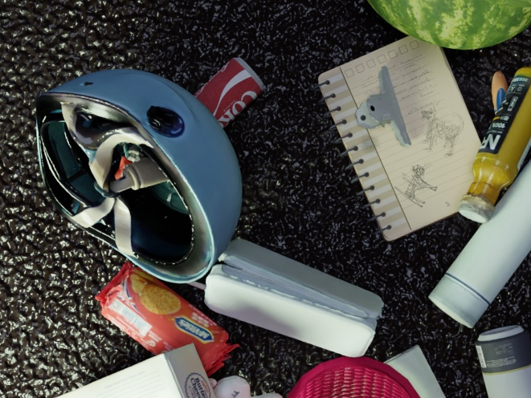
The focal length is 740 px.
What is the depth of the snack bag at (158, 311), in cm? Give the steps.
Endpoints: (110, 281), (222, 365)
Real size ≈ 17.3 cm
Size in the image = √((222 - 110)² + (365 - 281)²) = 140 px
Distance = focal length × real size / size in the image = 740 × 17.3 / 140 = 91.4 cm
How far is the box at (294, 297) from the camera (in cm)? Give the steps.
Endpoints: (211, 268), (375, 334)
Real size ≈ 21.3 cm
Size in the image = √((375 - 211)² + (334 - 268)²) = 177 px
Distance = focal length × real size / size in the image = 740 × 21.3 / 177 = 89.1 cm
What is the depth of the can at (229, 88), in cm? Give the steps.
Endpoints: (209, 110), (252, 69)
Real size ≈ 7.3 cm
Size in the image = √((252 - 209)² + (110 - 69)²) = 59 px
Distance = focal length × real size / size in the image = 740 × 7.3 / 59 = 91.6 cm
